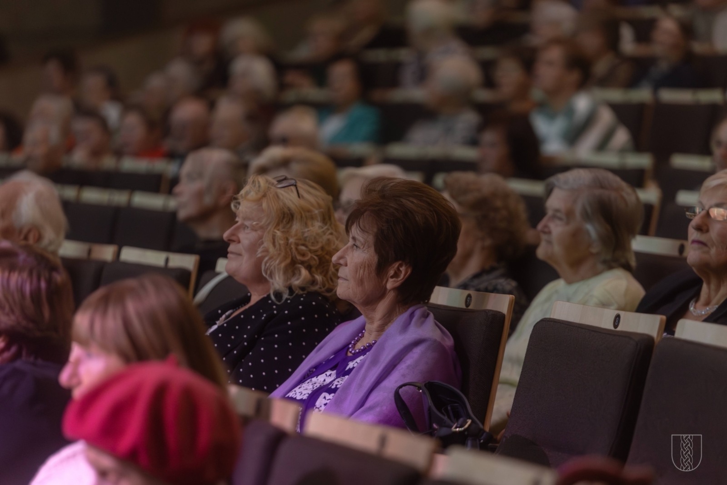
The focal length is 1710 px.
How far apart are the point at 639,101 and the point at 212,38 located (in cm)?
541

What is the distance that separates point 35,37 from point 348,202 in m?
10.0

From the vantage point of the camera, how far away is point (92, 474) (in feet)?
7.73

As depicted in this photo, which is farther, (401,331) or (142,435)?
(401,331)

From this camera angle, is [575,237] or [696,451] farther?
[575,237]

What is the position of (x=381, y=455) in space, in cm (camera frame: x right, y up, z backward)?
(2, -24, -193)

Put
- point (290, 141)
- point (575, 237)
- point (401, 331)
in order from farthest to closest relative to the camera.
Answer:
point (290, 141) → point (575, 237) → point (401, 331)

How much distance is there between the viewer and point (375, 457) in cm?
189

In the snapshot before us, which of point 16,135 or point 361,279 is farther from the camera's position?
point 16,135

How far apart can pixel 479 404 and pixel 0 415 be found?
2.98 ft

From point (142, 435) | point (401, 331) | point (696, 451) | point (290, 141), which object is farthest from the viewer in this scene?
point (290, 141)

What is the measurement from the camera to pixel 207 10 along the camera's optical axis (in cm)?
1586

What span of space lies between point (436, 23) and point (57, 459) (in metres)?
9.44

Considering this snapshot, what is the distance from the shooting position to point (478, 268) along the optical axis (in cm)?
509

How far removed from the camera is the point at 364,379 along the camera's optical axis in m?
3.30

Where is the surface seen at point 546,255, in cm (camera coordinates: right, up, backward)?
(49, -4, -460)

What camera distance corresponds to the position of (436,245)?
348 centimetres

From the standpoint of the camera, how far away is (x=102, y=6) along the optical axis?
1513 centimetres

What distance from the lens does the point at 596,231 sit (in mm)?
4465

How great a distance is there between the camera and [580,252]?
4.50 m

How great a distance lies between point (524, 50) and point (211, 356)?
8.42 meters

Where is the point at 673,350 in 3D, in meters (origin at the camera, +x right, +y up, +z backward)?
(0.50, -0.17, -2.75)

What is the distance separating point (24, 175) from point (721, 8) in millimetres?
4460
